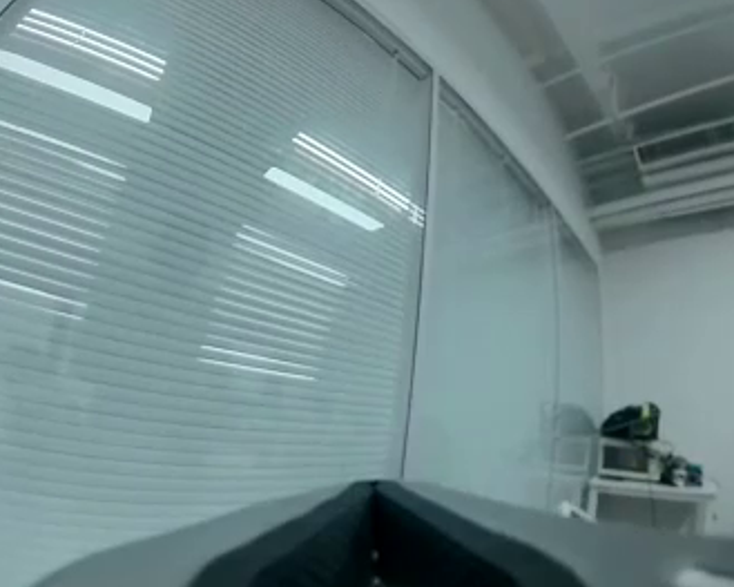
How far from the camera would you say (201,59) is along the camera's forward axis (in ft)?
2.640

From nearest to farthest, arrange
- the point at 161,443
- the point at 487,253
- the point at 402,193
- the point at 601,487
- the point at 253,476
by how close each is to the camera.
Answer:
1. the point at 161,443
2. the point at 253,476
3. the point at 402,193
4. the point at 487,253
5. the point at 601,487

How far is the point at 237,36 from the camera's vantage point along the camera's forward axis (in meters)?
0.887

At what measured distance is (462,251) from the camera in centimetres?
146.6

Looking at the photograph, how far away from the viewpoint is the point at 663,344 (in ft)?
8.879

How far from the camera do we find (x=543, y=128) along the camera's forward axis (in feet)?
8.414

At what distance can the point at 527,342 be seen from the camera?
178.3cm

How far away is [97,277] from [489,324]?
1491 millimetres

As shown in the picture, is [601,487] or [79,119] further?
[601,487]

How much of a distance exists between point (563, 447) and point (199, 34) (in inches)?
112.31

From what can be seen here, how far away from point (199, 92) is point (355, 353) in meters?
0.880

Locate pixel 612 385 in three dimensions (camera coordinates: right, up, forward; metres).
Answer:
(2.449, -0.870, 2.873)

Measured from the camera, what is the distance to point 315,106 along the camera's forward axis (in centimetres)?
105.4

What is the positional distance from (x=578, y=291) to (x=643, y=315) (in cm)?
112.4

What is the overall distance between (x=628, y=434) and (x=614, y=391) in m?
0.575

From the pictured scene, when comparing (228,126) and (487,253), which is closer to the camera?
(228,126)

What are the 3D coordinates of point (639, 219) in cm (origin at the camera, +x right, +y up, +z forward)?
(277.3, 79.0, 291.8)

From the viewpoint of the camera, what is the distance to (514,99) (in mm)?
2221

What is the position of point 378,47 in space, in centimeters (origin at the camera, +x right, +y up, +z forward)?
(5.7, 109.4, 133.3)

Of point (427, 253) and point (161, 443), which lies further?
point (427, 253)

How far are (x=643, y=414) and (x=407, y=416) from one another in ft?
8.551

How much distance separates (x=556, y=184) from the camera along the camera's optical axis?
2522 mm

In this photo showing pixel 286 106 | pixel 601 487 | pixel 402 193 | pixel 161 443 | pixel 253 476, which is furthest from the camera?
pixel 601 487
